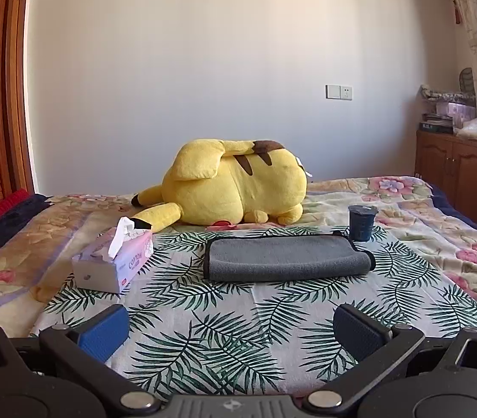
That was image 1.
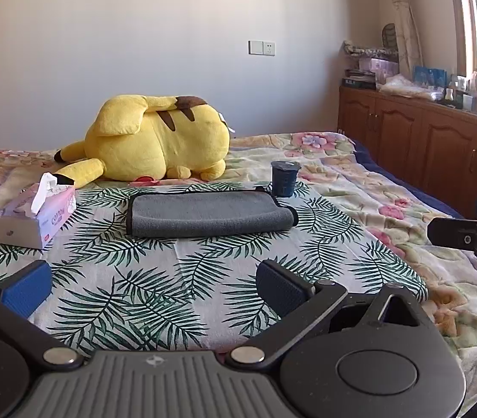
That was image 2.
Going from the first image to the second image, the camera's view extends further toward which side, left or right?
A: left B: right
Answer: B
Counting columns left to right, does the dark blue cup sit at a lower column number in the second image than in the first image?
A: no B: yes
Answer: B
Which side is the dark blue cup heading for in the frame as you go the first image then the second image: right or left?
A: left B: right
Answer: A
